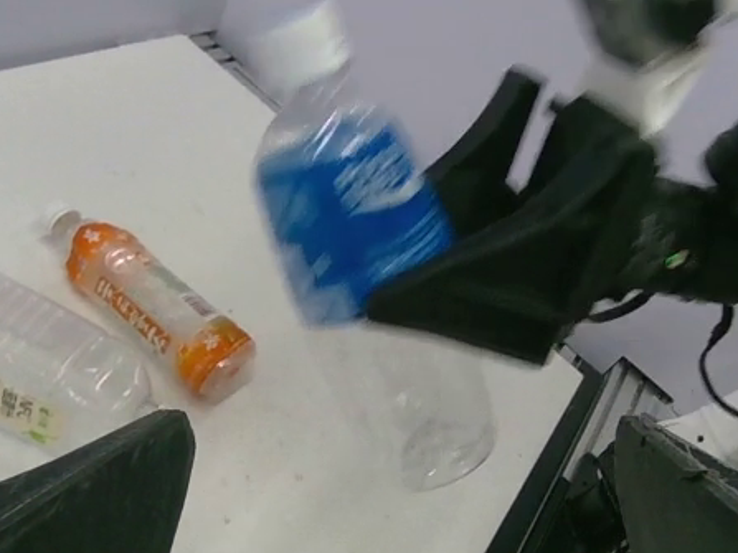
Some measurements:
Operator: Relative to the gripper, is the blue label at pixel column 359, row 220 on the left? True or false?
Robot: True
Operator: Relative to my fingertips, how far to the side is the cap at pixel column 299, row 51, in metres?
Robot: Left 0.041 m
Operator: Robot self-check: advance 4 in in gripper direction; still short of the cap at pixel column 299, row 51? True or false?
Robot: True
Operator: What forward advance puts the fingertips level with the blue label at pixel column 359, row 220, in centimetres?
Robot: Around 11.5 cm
